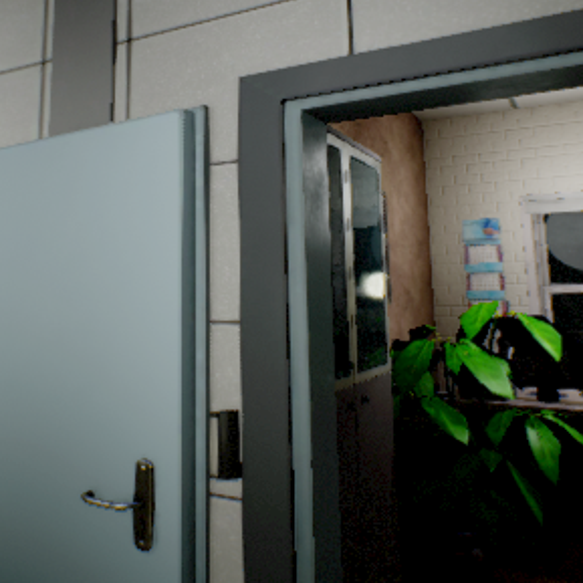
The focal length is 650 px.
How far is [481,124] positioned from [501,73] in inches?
204

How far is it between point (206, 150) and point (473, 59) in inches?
29.8

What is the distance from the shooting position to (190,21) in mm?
2021

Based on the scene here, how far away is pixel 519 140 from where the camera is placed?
20.9 feet

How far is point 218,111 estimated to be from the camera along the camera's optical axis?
77.9 inches

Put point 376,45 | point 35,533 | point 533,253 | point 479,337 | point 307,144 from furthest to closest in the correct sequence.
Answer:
point 533,253 → point 479,337 → point 35,533 → point 307,144 → point 376,45

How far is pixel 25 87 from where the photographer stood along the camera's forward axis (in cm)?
234

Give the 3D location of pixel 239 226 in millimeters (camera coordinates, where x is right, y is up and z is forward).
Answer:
(-166, 208, 1952)

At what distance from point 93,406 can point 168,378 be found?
0.99ft

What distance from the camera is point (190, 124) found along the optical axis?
1.80m

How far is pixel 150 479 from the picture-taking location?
1807mm

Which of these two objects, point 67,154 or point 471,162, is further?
point 471,162

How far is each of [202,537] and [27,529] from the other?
2.09ft

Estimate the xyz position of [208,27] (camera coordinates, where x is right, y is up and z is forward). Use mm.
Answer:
(-273, 874, 1992)

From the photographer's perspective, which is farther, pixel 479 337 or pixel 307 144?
pixel 479 337

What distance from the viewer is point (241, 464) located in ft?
6.41

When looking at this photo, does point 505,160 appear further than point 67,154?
Yes

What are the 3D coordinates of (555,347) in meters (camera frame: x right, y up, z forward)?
(1.30, -0.24, 3.51)

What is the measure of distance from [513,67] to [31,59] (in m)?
1.76

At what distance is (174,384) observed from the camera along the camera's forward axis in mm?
1785

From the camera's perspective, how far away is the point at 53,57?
2.25m

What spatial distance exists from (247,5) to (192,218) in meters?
0.73

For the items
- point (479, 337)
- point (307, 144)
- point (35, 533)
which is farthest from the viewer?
point (479, 337)
